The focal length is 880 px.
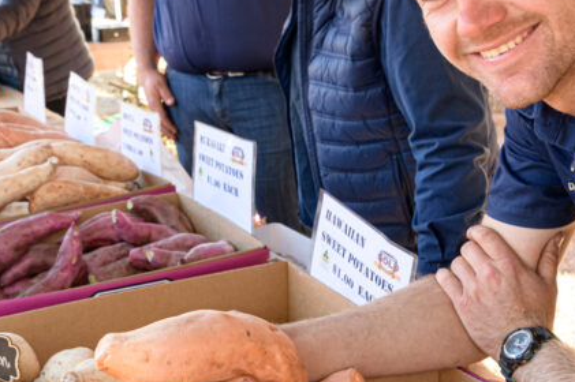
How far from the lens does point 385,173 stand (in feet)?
7.54

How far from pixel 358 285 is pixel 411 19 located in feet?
2.10

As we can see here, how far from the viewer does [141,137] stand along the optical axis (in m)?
2.93

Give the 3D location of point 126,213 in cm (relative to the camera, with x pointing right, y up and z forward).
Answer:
(-43, -6, 233)

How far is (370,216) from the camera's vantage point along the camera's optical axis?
2.35 meters

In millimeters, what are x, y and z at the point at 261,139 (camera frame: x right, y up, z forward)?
(-106, 210, 3557)

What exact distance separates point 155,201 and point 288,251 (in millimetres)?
394

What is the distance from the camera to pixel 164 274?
1871 mm

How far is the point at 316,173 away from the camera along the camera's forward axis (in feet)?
8.15

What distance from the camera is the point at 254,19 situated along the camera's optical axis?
11.3 ft

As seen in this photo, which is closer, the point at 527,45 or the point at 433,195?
the point at 527,45

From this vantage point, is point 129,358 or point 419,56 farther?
point 419,56

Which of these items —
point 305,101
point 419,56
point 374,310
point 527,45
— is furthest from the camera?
point 305,101

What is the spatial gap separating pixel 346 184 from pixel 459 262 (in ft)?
2.62

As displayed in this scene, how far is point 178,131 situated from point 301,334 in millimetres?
2508

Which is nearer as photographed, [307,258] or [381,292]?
[381,292]

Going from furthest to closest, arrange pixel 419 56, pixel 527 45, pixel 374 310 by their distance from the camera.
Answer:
1. pixel 419 56
2. pixel 374 310
3. pixel 527 45

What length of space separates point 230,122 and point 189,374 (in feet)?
7.83

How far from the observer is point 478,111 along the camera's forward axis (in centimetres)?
203

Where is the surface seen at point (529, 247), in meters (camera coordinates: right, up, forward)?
(0.42, -0.10, 1.55)

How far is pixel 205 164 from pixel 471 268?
1084mm

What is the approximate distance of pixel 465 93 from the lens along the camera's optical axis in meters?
2.01

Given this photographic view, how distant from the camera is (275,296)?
1.94 meters
